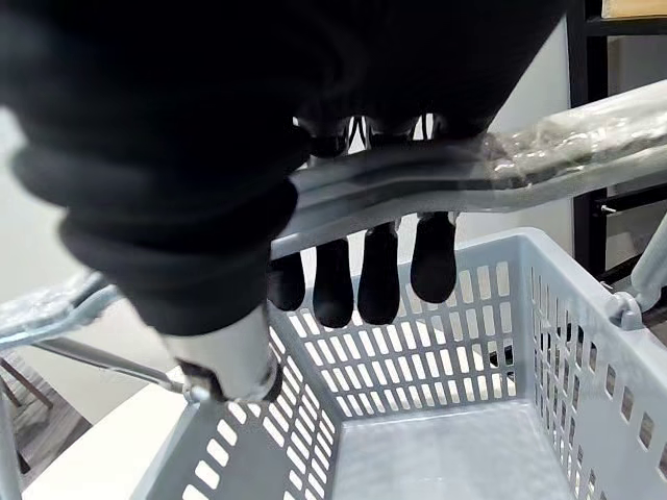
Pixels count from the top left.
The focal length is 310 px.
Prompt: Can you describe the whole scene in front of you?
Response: A black robotic hand with dark fingertips reaches in from the top and wraps around a light grey handle. Below it is an empty grey plastic basket with rows of slots in its sides, resting on a white surface. A pale wall and a dark shelf frame are visible in the background.

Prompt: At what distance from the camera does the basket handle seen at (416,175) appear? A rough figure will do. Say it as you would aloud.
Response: seven centimetres

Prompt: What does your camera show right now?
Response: My black robotic hand is curled around a handle of an empty grey plastic basket with slotted sides.

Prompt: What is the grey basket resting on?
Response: A white surface

